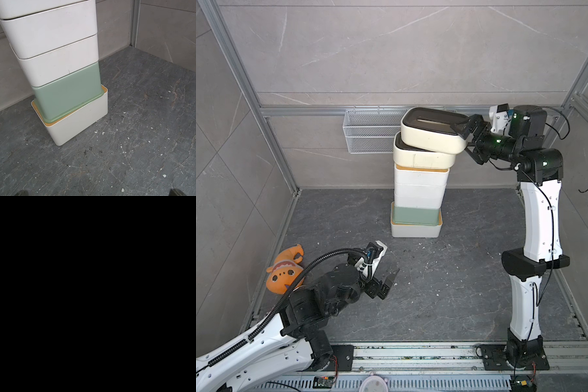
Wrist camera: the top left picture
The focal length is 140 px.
The depth at the bamboo lid at (51, 124) is 14.7 inches.
The length of the sage green box at (70, 96) is about 6.9 inches.
